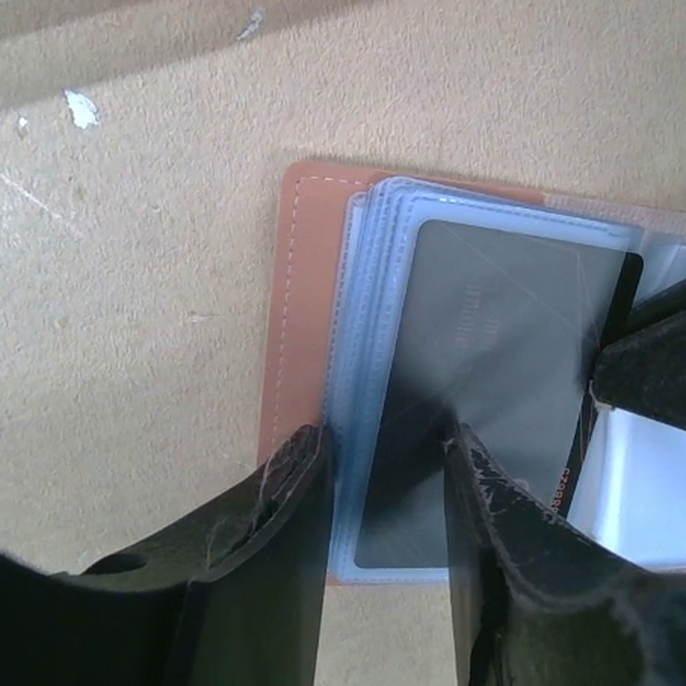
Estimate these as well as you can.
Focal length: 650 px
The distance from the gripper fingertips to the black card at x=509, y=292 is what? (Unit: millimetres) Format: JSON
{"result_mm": 43}
